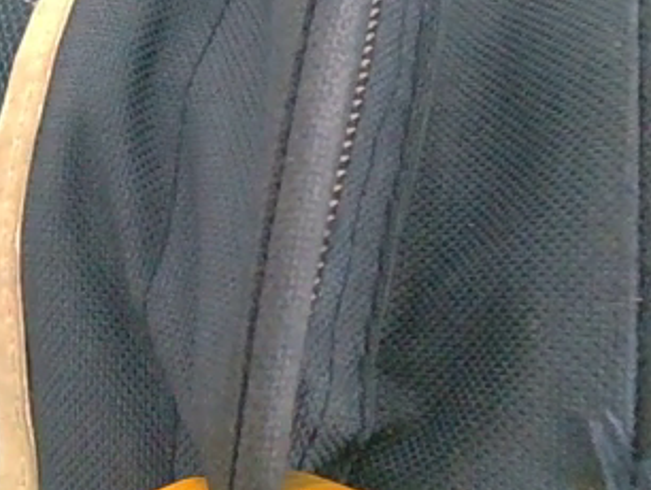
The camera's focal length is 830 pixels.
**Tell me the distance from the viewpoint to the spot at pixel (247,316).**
Approx. 8 centimetres

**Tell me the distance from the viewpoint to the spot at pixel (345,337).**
Approx. 9 centimetres

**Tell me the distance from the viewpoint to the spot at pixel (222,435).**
Approx. 8 centimetres

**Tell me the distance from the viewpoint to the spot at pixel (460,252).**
Approx. 10 centimetres

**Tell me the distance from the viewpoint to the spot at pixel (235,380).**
Approx. 8 centimetres

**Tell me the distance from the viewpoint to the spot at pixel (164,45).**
Approx. 11 centimetres

